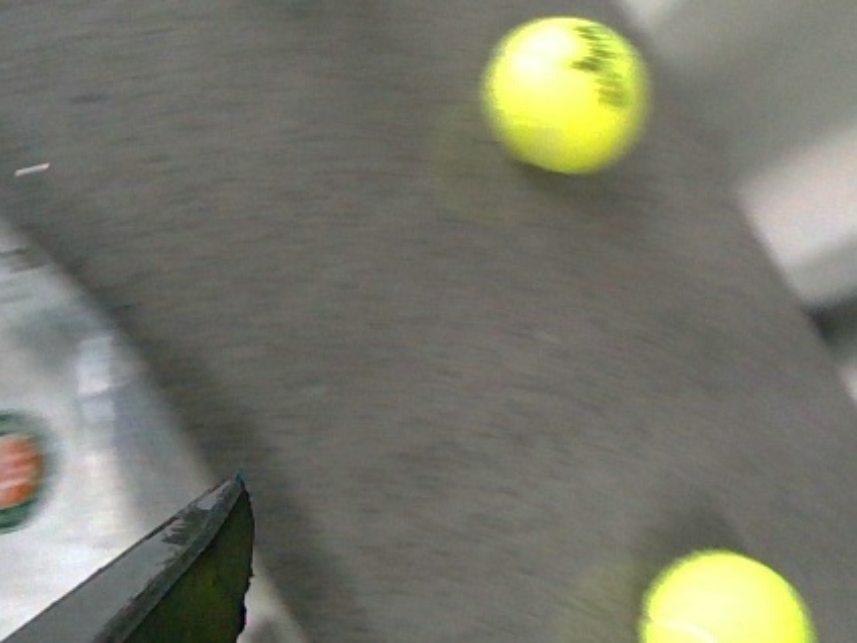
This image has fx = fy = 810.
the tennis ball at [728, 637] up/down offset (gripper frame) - down 18 centimeters
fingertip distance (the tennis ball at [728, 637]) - 23 centimeters
